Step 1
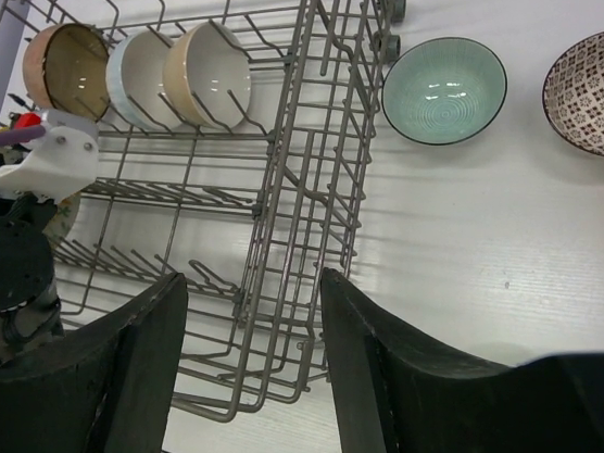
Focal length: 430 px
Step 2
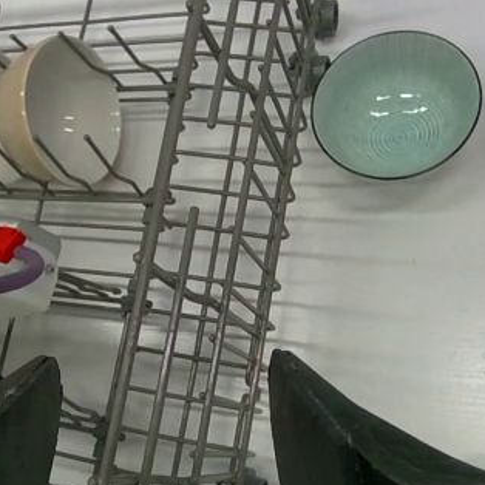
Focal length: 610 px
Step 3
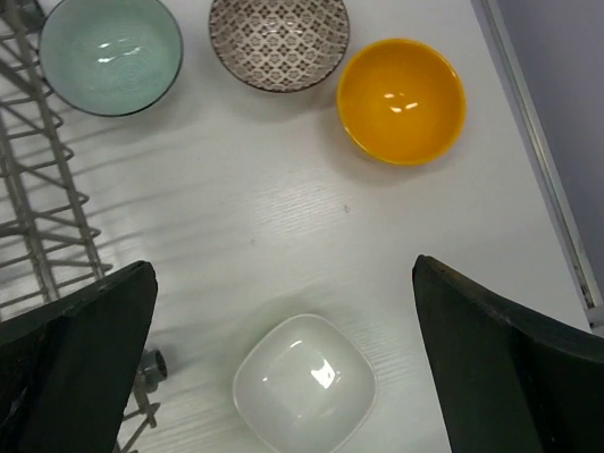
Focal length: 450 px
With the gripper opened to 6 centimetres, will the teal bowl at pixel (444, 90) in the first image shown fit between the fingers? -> Nope
